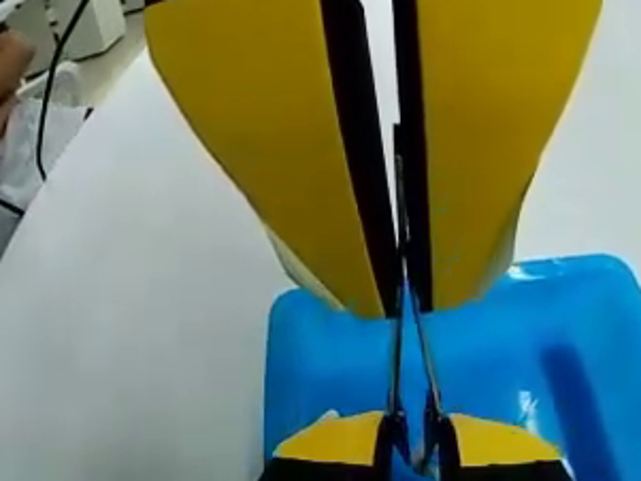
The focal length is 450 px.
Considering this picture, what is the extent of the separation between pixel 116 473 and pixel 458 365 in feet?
0.50

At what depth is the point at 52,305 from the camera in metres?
0.23

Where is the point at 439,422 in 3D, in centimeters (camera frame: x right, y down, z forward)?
(2.7, 4.5, 10.1)

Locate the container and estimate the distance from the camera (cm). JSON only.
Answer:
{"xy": [610, 354], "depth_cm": 13.0}

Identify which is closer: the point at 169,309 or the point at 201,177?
the point at 169,309

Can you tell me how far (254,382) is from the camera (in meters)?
0.18

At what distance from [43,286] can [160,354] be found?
0.366ft

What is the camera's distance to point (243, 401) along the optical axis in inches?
7.01

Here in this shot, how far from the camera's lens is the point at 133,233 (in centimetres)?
26.4

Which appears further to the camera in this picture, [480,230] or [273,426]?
[273,426]

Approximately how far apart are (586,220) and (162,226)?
243 millimetres

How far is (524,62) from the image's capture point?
41 mm

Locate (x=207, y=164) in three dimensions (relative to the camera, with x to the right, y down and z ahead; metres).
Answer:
(-0.079, -0.050, 0.301)

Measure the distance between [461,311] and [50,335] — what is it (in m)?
0.22

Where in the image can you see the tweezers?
(399, 369)

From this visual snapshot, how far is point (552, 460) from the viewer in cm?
7.4

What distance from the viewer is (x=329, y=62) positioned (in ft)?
0.15

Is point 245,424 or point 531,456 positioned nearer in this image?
point 531,456

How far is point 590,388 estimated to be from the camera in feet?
0.47
